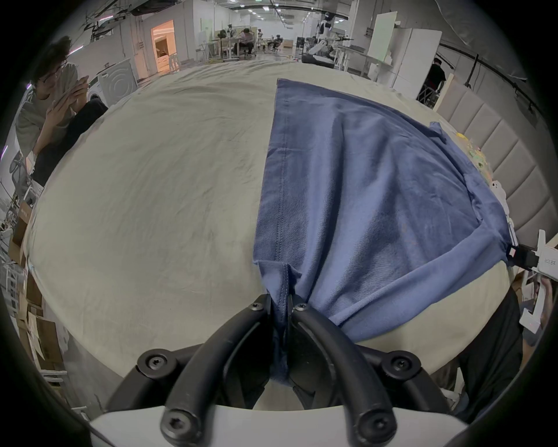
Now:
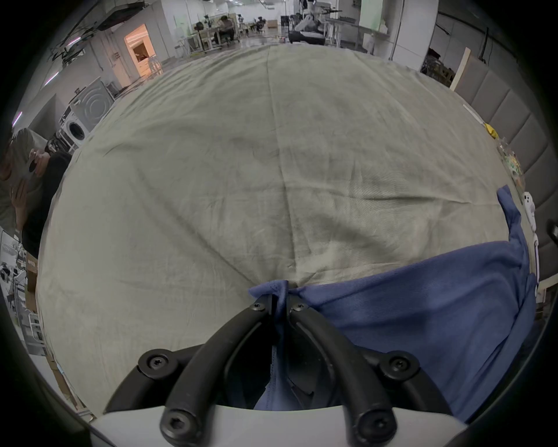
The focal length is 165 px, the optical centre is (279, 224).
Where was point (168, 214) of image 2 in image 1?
[247, 105]
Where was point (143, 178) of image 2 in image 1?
[225, 98]
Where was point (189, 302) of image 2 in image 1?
[259, 123]
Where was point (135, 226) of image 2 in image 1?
[222, 108]
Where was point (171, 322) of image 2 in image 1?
[244, 129]
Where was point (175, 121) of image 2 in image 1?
[239, 85]
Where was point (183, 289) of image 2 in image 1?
[256, 120]
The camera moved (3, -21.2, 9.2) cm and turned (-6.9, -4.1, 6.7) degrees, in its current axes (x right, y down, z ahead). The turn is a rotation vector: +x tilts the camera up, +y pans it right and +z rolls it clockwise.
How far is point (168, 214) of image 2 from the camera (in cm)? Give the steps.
Same point in image 1: (247, 105)
Lens distortion: too large to triangulate
Estimated depth ≈ 11.8 cm
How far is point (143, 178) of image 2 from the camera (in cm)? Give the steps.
Same point in image 1: (225, 98)
Lens distortion: too large to triangulate
Estimated depth ≈ 13.6 cm
